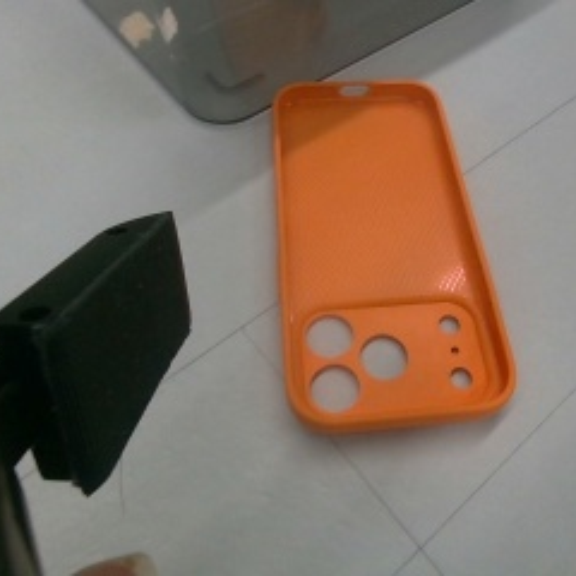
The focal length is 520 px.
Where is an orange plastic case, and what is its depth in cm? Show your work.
Pixel: (382, 262)
Opposite edges: (283, 261), (481, 247)
Apparent span = √((481 - 283)² + (261 - 247)²) = 198 px
True span ≈ 7.6 cm
Depth = focal length × true span / apparent span = 520 × 7.6 / 198 = 20.0 cm
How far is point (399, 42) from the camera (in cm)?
26.2
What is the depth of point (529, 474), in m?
0.168
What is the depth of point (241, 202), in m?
0.210
